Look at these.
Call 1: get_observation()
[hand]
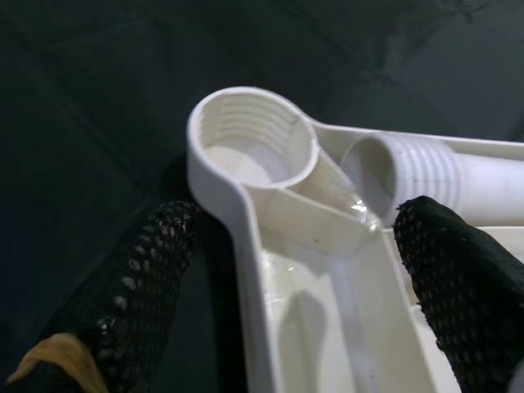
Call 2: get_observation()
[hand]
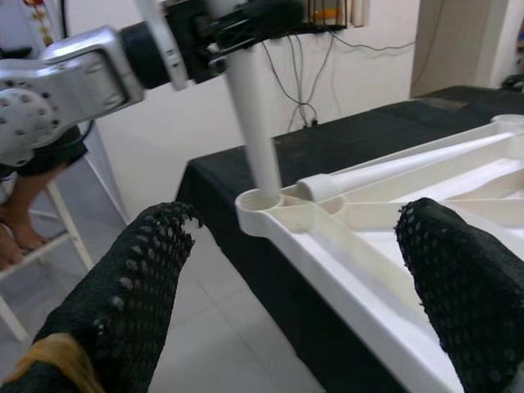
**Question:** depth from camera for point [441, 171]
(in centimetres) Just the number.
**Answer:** 40.0

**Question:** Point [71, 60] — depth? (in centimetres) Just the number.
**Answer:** 22.2

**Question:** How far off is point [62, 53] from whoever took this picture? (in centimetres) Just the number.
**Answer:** 22.0

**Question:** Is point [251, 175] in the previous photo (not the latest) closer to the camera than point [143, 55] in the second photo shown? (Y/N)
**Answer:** Y

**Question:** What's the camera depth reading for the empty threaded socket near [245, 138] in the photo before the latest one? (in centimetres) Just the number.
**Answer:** 17.5

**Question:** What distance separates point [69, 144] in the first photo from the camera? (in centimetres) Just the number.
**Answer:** 14.9

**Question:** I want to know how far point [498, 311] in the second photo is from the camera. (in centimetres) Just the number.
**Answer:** 6.2

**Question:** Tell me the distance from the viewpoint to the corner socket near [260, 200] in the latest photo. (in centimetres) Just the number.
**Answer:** 36.4

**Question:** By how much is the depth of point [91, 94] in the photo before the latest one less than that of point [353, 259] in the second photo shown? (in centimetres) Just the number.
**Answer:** 12.0

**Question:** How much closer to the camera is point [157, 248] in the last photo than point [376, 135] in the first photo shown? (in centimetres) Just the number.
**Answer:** 8.8

